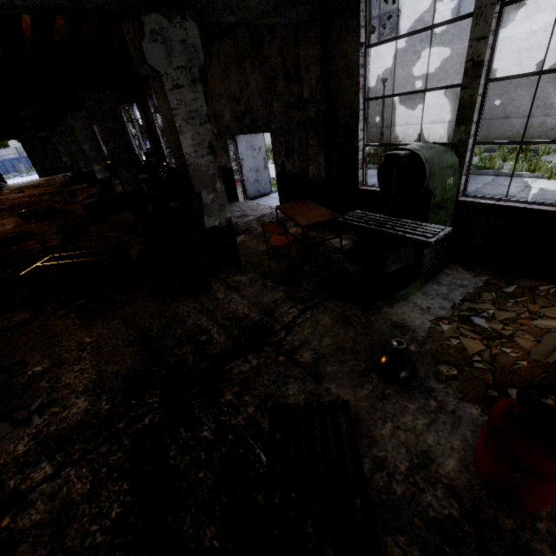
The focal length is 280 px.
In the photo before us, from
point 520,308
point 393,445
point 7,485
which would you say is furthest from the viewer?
point 520,308

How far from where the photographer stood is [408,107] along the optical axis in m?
13.7

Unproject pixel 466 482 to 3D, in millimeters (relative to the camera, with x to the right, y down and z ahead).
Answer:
(1446, 1572, 2137)

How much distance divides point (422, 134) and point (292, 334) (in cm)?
1438

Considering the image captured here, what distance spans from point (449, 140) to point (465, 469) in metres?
14.8

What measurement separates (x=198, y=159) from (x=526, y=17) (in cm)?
1325

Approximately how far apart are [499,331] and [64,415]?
5143mm

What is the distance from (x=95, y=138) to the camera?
2695 cm

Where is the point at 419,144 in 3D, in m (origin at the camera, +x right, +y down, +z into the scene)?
(1.81, -1.71, 3.57)

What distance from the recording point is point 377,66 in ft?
46.0

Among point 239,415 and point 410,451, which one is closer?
point 410,451

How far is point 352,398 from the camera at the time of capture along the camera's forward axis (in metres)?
2.87

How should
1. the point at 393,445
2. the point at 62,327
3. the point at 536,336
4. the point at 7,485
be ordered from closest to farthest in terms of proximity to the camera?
the point at 393,445, the point at 7,485, the point at 536,336, the point at 62,327

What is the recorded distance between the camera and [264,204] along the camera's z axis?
9.50m

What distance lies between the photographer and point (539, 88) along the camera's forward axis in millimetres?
10078

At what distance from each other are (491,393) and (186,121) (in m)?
5.08

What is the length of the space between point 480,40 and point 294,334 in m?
4.51

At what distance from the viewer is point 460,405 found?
2658 millimetres

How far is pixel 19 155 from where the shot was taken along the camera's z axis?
47375 mm

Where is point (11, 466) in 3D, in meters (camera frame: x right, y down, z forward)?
(-2.63, 1.86, 2.75)

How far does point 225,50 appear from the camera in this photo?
7445 mm

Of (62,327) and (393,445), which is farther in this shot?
(62,327)

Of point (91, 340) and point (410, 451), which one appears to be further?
point (91, 340)
